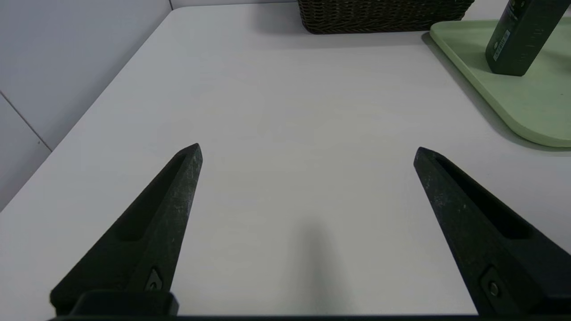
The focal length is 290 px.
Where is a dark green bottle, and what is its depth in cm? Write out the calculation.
Position in the image: (517, 37)
Edge pixels: (501, 16), (544, 44)
Span in pixels = √((544 − 501)² + (44 − 16)²) = 51 px
Physical span ≈ 5.4 cm
Distance = focal length × physical span ÷ span in pixels = 290 × 5.4 ÷ 51 = 30.7 cm
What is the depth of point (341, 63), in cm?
37.3
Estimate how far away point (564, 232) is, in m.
0.190
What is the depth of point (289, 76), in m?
0.356
